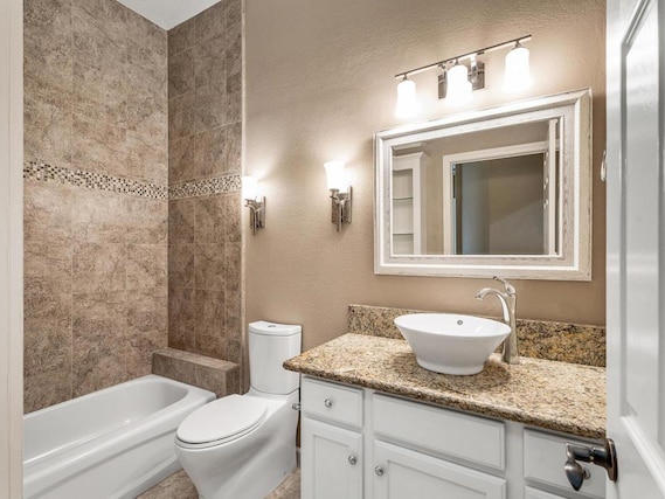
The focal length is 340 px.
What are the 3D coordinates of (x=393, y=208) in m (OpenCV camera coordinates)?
(0.32, -0.22, 1.82)

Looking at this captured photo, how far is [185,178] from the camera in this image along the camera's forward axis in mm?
2619

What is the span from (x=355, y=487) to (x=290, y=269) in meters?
1.21

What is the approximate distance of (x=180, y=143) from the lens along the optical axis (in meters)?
2.64

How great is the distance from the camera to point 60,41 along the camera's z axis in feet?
6.90

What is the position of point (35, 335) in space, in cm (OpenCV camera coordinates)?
(-178, 52, 200)

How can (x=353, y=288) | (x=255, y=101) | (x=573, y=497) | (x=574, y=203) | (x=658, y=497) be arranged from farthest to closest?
(x=255, y=101)
(x=353, y=288)
(x=574, y=203)
(x=573, y=497)
(x=658, y=497)

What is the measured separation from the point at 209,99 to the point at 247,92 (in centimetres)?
36

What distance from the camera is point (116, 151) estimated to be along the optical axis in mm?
2395

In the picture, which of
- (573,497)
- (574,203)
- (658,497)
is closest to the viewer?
(658,497)

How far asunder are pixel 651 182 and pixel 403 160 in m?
1.37

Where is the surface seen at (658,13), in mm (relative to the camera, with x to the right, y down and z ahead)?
(418, -303, 449)

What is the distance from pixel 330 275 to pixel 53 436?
192 centimetres

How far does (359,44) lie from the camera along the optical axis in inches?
74.2

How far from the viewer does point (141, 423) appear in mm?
1794

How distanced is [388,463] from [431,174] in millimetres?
1280

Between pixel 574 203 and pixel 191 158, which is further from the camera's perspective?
pixel 191 158

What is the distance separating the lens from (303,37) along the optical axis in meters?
2.07

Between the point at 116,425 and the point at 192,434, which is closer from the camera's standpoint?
the point at 192,434

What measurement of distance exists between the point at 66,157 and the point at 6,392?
232 cm

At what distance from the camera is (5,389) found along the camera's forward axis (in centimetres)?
39

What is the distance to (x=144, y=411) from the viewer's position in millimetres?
2440

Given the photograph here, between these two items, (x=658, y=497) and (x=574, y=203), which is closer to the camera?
(x=658, y=497)
